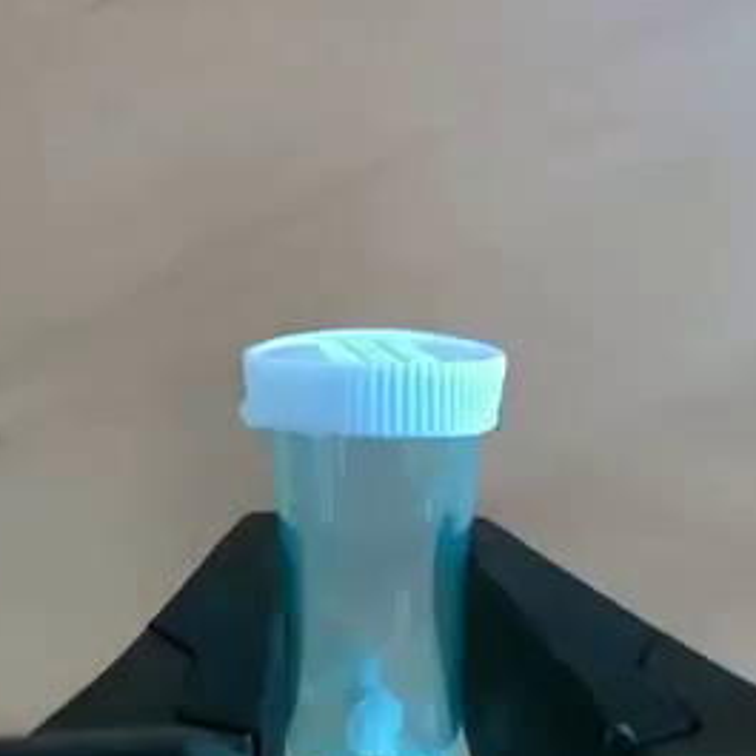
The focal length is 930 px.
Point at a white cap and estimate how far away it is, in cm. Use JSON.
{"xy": [378, 383], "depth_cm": 8.7}
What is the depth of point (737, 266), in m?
0.129
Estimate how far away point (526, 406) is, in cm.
13.2
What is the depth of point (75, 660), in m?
0.138
